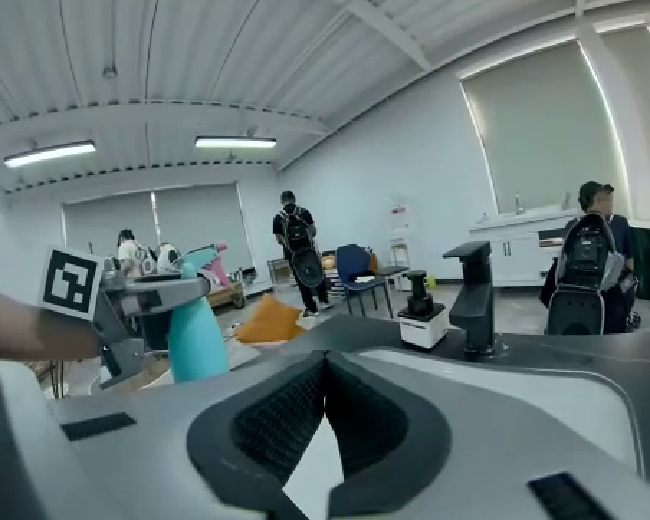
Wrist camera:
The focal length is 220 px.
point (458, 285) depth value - 258.2 cm
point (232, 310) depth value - 377.9 cm
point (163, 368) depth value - 124.6 cm
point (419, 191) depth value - 268.0 cm
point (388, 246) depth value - 323.1 cm
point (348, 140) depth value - 325.1 cm
